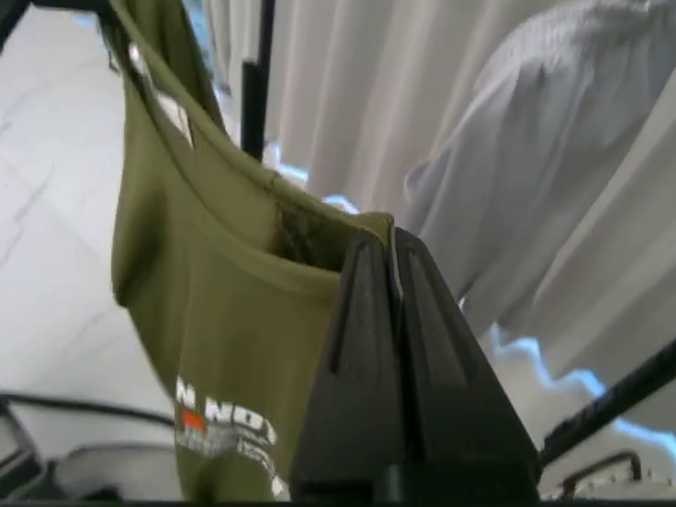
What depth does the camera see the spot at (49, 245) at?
about 1.31 meters

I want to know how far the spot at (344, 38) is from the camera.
about 1.29 meters

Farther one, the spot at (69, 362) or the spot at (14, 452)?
the spot at (69, 362)

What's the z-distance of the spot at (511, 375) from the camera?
about 1.30 meters

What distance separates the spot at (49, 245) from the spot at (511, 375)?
about 1.39 meters

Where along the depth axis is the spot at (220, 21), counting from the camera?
about 1.74 meters

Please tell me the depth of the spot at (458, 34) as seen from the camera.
about 1.10 meters

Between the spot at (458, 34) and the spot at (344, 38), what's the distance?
about 0.35 meters

